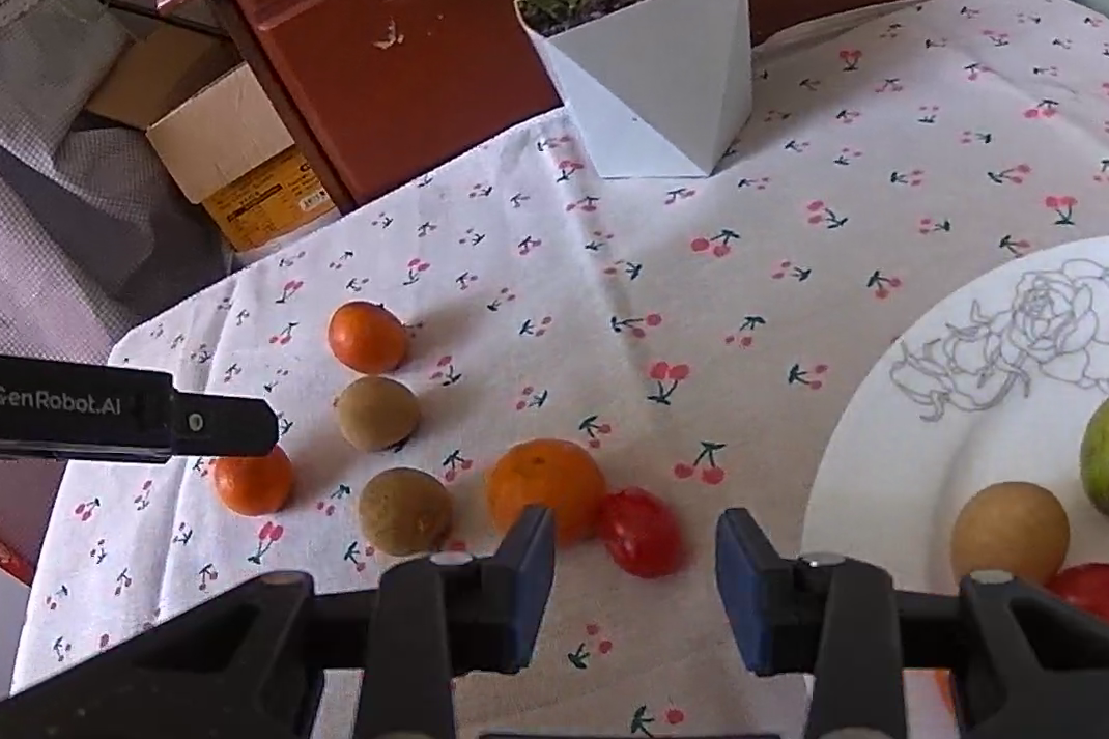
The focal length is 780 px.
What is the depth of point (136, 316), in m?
0.486
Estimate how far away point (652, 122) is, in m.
0.303
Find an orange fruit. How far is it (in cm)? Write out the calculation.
Position in the image: (548, 472)
Endpoints: (488, 476), (601, 501)
Size in pixels = √((601 - 488)² + (501 - 476)²) = 116 px
True size ≈ 3.3 cm
Distance = focal length × true size / size in pixels = 780 × 3.3 / 116 = 22.2 cm
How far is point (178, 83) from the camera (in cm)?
55.1
